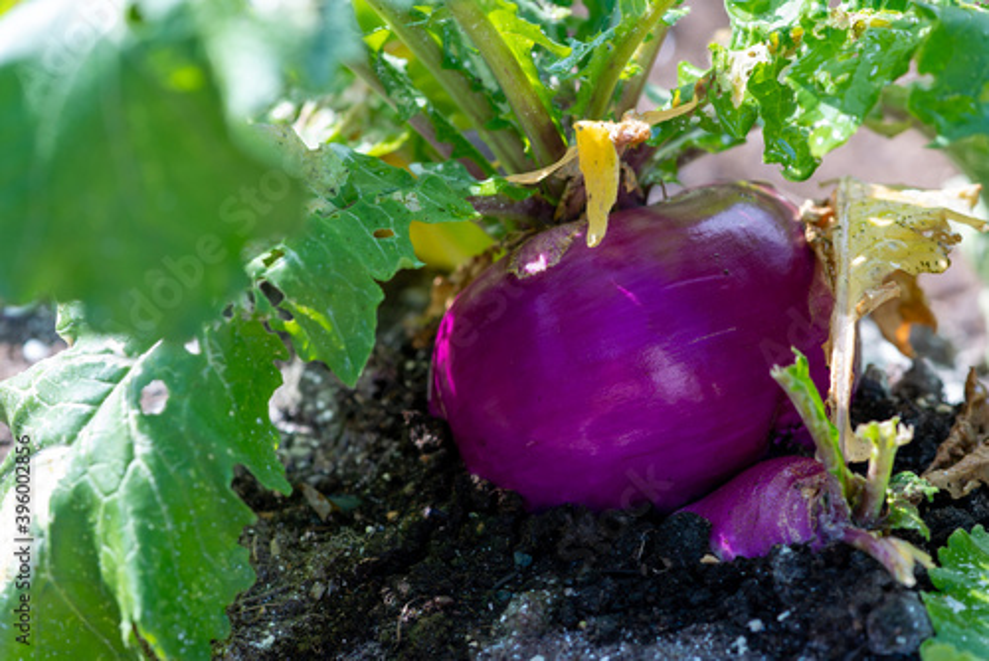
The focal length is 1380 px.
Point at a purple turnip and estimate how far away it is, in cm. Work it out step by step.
Position in the image: (633, 351)
Endpoints: (455, 434), (815, 268)
Apparent size = sqrt((815 - 455)**2 + (434 - 268)**2) = 396 px
Physical size ~ 10.0 cm
Depth = focal length * physical size / apparent size = 1380 * 10.0 / 396 = 34.8 cm
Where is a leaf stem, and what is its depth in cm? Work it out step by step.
Position in the image: (815, 420)
Endpoints: (794, 349), (853, 501)
Apparent size = sqrt((853 - 794)**2 + (501 - 349)**2) = 163 px
Physical size ~ 3.6 cm
Depth = focal length * physical size / apparent size = 1380 * 3.6 / 163 = 30.5 cm
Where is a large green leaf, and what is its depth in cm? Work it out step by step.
Position in the image: (355, 252)
Endpoints: (293, 343), (448, 163)
Apparent size = sqrt((448 - 293)**2 + (343 - 163)**2) = 238 px
Physical size ~ 5.5 cm
Depth = focal length * physical size / apparent size = 1380 * 5.5 / 238 = 31.9 cm
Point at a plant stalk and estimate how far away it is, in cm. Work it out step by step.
Position in the image: (879, 466)
Endpoints: (865, 527), (893, 418)
Apparent size = sqrt((893 - 865)**2 + (527 - 418)**2) = 113 px
Physical size ~ 2.5 cm
Depth = focal length * physical size / apparent size = 1380 * 2.5 / 113 = 30.5 cm
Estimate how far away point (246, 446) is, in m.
0.31
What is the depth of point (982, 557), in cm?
32.2
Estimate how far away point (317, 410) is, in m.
0.44
